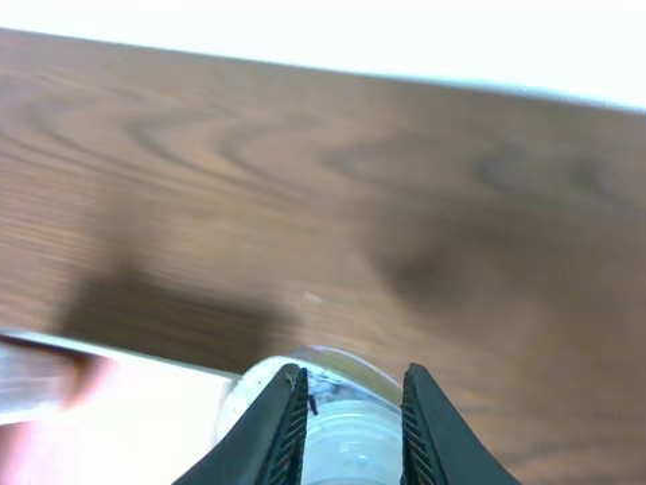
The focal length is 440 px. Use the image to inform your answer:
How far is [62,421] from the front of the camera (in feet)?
1.190

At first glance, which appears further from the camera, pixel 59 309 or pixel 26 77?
pixel 26 77

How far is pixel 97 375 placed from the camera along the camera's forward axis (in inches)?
14.60

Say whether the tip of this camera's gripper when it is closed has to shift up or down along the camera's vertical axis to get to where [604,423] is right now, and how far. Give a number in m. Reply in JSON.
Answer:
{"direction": "down", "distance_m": 0.106}

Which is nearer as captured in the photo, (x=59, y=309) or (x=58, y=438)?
(x=58, y=438)

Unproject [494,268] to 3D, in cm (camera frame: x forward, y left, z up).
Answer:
(36.6, -14.8, -2.3)

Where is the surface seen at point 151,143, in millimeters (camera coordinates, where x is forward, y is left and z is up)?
(434, 166, 96)

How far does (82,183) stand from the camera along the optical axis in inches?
16.81

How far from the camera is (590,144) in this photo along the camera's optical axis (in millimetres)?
390

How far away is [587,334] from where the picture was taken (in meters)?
0.343

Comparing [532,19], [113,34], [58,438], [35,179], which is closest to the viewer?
[532,19]

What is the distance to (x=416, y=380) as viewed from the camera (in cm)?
8.6

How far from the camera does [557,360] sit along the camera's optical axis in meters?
0.339

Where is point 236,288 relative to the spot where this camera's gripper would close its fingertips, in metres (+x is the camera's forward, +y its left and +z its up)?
(0.288, 0.080, -0.006)

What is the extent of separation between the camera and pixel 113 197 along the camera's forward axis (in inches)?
16.52

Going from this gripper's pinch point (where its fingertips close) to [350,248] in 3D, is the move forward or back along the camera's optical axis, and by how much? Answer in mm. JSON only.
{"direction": "forward", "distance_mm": 289}

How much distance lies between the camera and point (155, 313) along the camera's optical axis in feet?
1.256

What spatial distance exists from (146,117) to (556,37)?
378 millimetres

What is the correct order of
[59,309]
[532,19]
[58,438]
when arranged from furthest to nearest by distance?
[59,309]
[58,438]
[532,19]

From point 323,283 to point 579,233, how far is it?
22.8 centimetres

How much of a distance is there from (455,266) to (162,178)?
28.2cm

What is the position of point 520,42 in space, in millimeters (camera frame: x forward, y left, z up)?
(344, -161, 163)

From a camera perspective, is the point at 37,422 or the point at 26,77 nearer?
the point at 37,422

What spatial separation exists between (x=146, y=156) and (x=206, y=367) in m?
0.209

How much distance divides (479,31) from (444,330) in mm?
245

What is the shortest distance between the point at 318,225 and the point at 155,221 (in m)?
0.150

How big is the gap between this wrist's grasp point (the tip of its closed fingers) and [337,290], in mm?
279
